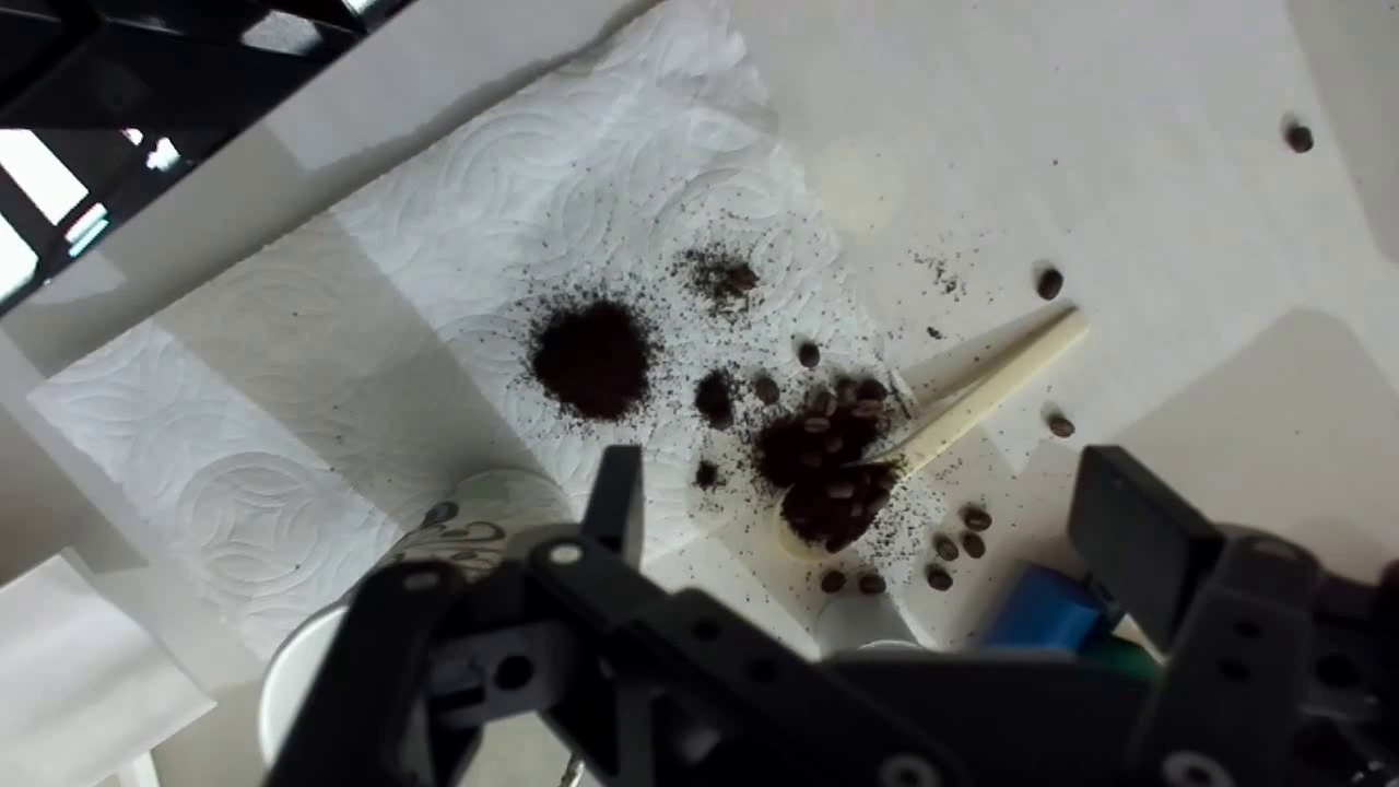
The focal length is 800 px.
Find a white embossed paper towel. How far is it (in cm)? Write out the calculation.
Pixel: (274, 411)
Opposite edges: (193, 577), (814, 198)
Span in pixels = sqrt((814 - 193)**2 + (577 - 198)**2) = 728 px
Physical span ~ 28.2 cm
Distance from the camera = focal length * physical span / span in pixels = 800 * 28.2 / 728 = 31.0 cm
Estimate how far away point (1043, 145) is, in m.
0.286
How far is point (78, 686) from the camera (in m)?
0.300
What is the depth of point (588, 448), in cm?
31.4
